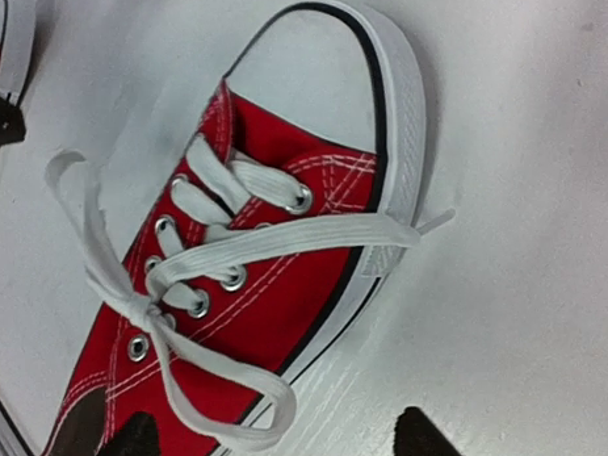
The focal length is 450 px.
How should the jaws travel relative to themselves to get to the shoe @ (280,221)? left 0.001 m, up 0.019 m, forward 0.063 m
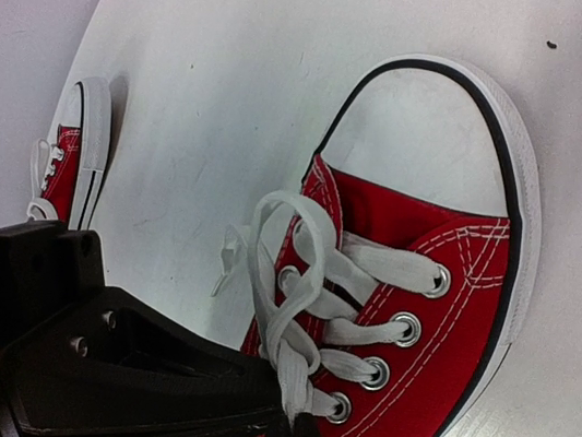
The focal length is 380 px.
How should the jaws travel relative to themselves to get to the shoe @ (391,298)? right 0.026 m, up 0.025 m, forward 0.025 m
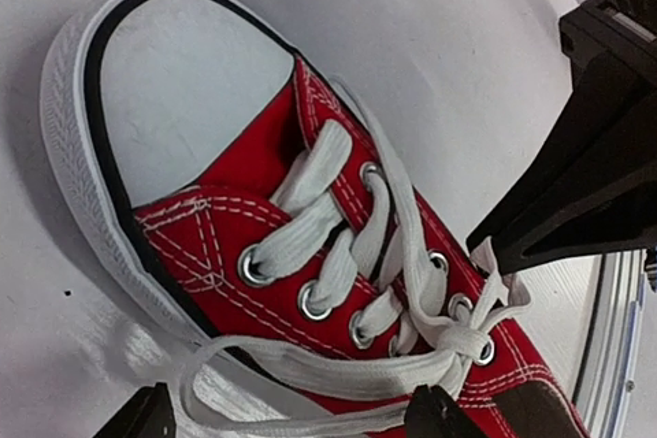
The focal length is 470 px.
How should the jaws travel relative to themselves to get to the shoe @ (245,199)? left 0.012 m, up 0.037 m, forward 0.027 m
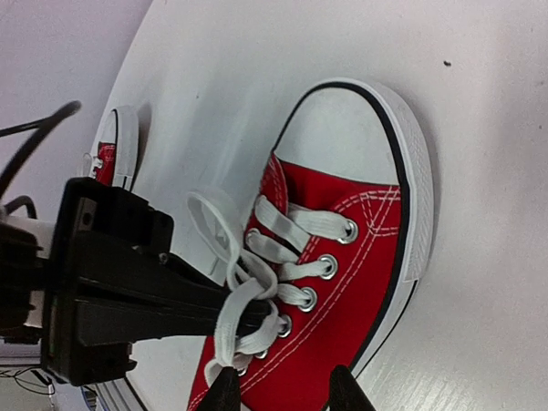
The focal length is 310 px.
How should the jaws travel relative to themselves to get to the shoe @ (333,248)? right 0.017 m, up 0.022 m, forward 0.045 m
